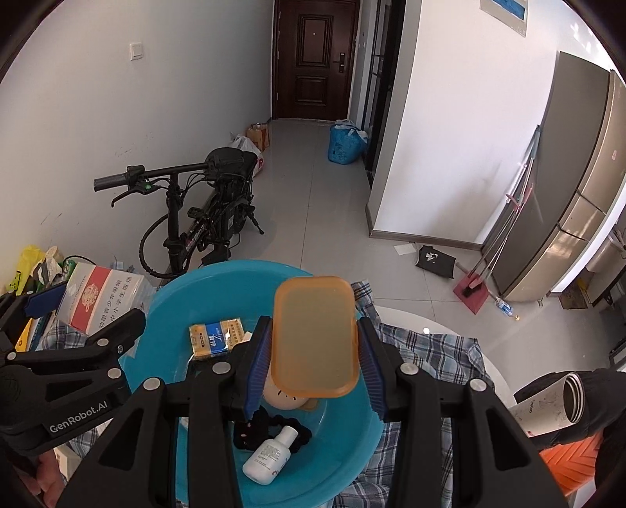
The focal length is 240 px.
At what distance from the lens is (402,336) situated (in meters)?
0.38

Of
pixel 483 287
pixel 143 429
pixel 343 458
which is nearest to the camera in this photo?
pixel 143 429

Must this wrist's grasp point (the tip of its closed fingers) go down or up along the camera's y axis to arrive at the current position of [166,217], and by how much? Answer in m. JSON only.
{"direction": "up", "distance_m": 0.188}

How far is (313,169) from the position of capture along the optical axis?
7.397 feet

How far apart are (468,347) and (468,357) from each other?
0.04 meters

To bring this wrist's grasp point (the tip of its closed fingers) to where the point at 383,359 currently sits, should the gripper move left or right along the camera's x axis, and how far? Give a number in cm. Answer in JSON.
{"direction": "right", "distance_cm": 2.5}

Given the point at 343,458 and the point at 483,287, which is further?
the point at 483,287

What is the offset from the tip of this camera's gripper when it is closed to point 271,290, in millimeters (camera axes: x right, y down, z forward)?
(-61, 6, 220)

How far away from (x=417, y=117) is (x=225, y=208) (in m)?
1.09

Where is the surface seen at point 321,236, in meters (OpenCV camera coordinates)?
(0.062, -0.167, 1.632)

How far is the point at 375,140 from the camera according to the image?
82.16 inches

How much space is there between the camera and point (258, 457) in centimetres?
20.5

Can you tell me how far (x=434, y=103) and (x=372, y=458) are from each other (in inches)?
54.34

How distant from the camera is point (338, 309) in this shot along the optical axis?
4.37 inches

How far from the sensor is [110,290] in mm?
124

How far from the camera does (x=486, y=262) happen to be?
4.724 ft

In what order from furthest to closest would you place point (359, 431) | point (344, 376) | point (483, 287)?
point (483, 287) > point (359, 431) > point (344, 376)

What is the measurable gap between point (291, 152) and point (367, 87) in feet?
4.02

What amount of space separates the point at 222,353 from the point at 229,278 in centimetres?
11.3

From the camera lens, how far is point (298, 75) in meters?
2.85

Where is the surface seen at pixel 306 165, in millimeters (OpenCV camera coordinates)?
(-59, -981, 2323)

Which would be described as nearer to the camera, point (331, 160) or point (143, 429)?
point (143, 429)

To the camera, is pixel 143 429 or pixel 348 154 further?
pixel 348 154

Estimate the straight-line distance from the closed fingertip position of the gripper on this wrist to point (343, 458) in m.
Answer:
0.19

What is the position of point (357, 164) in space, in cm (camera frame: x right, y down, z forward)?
(48.3, -103.5, 240.8)

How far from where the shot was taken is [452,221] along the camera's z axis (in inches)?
58.24

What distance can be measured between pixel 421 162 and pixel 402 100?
381mm
